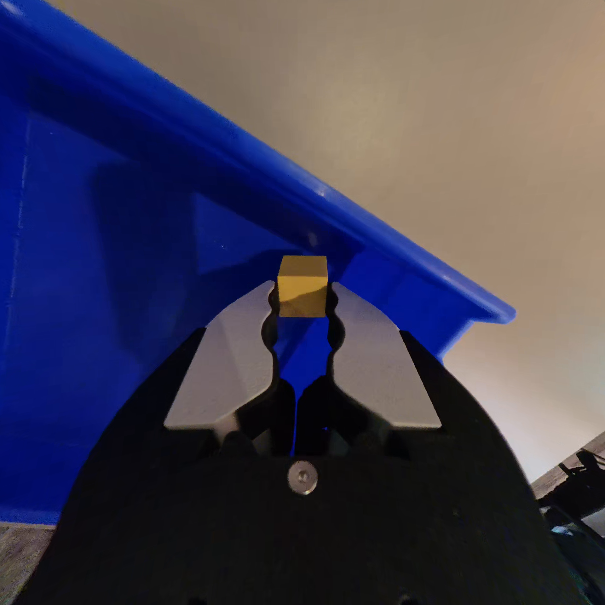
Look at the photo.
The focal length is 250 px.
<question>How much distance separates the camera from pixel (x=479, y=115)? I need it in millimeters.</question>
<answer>I'd estimate 149 millimeters.</answer>
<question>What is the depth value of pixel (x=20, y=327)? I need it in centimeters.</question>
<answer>I'd say 16.6 centimeters.</answer>
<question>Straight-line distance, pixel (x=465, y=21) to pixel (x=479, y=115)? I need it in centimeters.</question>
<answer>Somewhere around 4.4 centimeters.</answer>
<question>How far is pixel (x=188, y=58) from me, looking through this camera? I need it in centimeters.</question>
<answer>12.0 centimeters or so.</answer>
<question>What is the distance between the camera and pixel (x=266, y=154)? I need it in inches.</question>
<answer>2.2 inches or so.</answer>
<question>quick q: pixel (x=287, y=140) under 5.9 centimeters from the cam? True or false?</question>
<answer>False.</answer>
